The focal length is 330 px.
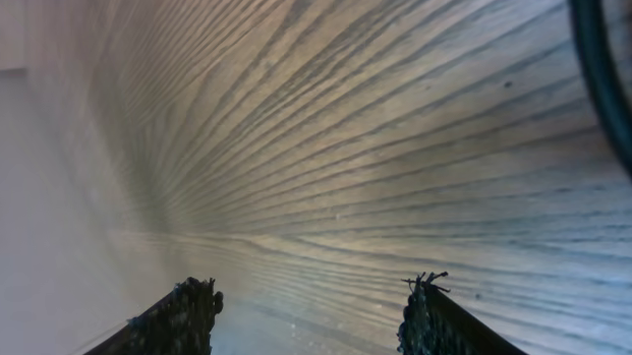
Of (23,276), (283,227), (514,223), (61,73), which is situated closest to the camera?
(514,223)

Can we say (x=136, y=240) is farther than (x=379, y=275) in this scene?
Yes

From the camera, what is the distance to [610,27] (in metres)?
0.083

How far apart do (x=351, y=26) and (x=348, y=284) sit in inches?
5.52

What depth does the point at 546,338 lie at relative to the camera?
0.126 metres

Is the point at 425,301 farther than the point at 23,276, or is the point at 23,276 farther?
the point at 23,276

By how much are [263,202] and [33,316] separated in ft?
2.584

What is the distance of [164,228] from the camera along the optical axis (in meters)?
0.416

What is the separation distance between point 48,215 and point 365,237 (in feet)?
2.751

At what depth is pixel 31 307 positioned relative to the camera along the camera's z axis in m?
0.695

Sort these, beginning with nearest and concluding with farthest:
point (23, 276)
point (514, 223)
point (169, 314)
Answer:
point (169, 314)
point (514, 223)
point (23, 276)

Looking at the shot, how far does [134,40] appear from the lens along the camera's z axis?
0.272m

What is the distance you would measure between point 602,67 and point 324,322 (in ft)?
0.685

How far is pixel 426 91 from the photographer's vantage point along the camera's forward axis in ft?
0.396

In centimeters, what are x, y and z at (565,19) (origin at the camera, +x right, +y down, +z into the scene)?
(6.7, -4.2, 8.8)

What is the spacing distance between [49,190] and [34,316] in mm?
271

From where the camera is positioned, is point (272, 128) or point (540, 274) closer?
point (540, 274)

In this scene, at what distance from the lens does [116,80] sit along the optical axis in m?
0.335

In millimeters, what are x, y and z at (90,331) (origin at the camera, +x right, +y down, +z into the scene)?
(-526, 358, 758)

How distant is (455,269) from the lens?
0.142 m

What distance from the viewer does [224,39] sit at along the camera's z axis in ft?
0.622

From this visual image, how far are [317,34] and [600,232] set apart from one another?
12.6 centimetres

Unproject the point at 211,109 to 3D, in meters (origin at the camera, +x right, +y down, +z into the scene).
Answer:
(-0.073, -0.048, 0.229)
